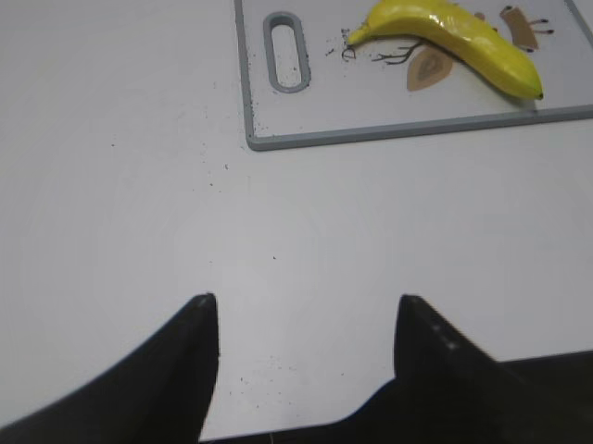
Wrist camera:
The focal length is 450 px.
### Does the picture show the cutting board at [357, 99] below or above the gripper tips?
above

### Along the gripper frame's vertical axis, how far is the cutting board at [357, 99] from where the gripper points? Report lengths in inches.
up: 0.8 in

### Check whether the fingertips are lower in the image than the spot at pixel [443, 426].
no

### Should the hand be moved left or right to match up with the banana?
right

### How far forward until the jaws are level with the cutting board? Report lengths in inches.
approx. 13.3 in

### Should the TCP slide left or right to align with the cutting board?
right

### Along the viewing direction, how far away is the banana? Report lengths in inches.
approx. 17.0 in

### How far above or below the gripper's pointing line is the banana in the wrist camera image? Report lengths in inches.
up: 3.5 in

